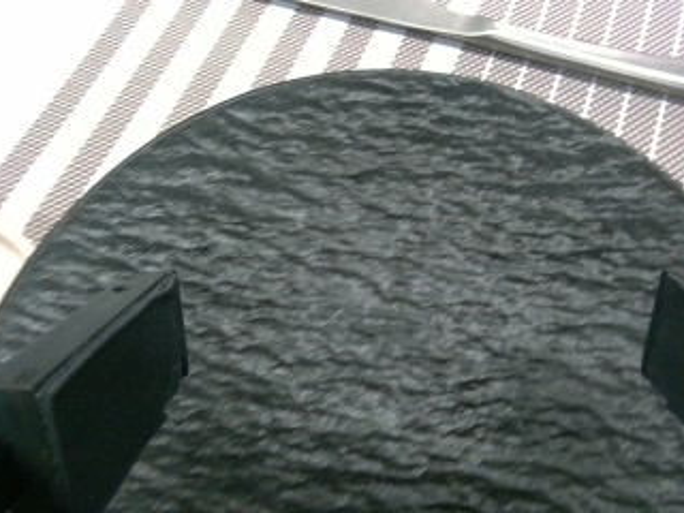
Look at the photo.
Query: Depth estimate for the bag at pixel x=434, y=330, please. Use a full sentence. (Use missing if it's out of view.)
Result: missing
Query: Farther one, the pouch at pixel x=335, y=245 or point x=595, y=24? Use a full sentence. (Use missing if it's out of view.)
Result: missing
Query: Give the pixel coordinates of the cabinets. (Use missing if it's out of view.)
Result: missing
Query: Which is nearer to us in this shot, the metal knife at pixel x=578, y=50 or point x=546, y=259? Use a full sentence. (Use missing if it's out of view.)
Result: Of the metal knife at pixel x=578, y=50 and point x=546, y=259, nearest the camera position is point x=546, y=259.
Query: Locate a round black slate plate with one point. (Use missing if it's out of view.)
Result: x=398, y=289
